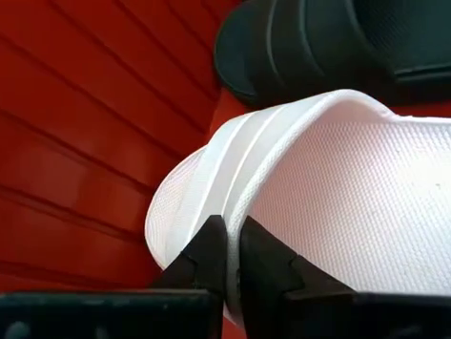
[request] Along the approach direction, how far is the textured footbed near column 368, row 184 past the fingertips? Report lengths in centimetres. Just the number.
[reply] 3.3
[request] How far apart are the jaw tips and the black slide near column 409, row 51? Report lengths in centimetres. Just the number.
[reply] 13.0
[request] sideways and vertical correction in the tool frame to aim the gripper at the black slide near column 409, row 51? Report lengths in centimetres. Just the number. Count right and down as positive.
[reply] (9.3, -6.1)
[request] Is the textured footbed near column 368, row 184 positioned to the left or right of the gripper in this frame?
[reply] right
